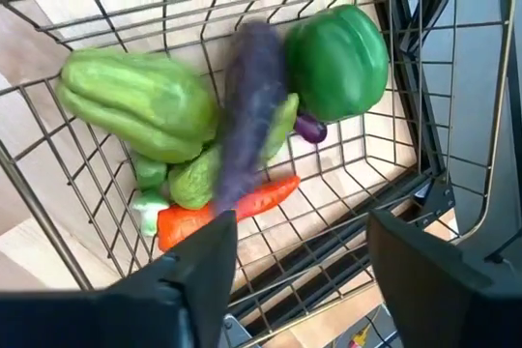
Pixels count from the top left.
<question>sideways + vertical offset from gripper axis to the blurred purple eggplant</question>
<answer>2.3cm left, 2.0cm up</answer>
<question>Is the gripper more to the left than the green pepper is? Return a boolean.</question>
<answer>true</answer>
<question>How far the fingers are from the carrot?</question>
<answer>around 17.2cm</answer>
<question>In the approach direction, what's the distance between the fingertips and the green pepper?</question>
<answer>around 14.2cm</answer>
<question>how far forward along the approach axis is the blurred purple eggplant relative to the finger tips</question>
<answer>around 13.5cm</answer>
